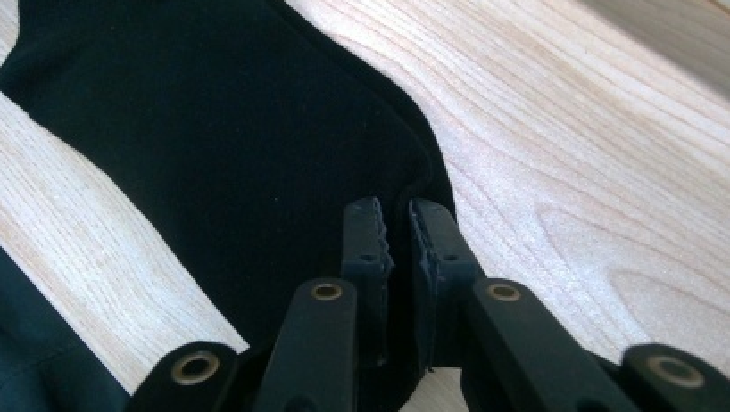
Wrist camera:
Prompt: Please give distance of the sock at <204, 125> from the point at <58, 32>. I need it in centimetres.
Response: Approximately 7.0 centimetres.

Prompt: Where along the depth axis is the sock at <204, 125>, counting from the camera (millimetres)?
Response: 128 millimetres.

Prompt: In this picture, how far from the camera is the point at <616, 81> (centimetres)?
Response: Depth: 12.6 centimetres.

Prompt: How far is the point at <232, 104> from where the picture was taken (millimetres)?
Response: Looks like 127 millimetres.

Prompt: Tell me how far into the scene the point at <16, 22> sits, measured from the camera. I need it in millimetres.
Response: I'd say 147 millimetres.

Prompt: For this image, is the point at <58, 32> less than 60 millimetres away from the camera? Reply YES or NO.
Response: NO

